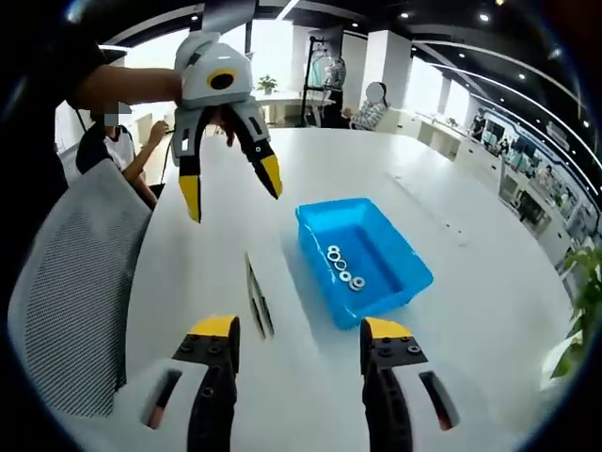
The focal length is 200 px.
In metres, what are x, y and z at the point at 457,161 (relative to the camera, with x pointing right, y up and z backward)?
(1.936, 0.858, -1.812)

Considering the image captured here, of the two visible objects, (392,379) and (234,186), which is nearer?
(392,379)

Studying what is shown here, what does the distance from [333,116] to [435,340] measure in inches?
102.86

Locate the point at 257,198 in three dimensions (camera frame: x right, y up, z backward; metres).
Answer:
(-0.085, 0.061, -0.368)

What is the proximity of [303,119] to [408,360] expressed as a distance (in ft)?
7.305

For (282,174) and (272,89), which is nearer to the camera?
(282,174)

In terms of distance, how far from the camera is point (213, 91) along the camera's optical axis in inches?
5.78

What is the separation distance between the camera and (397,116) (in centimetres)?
293.3

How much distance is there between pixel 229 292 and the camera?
0.729 ft

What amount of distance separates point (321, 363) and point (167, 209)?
37.3cm

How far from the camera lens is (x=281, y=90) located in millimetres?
2639

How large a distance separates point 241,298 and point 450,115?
19.997ft

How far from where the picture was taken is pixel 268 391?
143 millimetres

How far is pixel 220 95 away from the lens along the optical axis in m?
0.155

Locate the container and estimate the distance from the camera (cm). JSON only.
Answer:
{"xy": [381, 236], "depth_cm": 27.5}

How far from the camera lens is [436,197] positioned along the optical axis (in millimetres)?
444

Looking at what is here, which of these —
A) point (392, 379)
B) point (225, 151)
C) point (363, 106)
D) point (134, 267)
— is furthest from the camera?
point (363, 106)

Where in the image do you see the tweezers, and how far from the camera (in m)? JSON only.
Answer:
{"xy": [256, 297], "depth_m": 0.222}

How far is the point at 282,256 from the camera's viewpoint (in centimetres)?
27.0
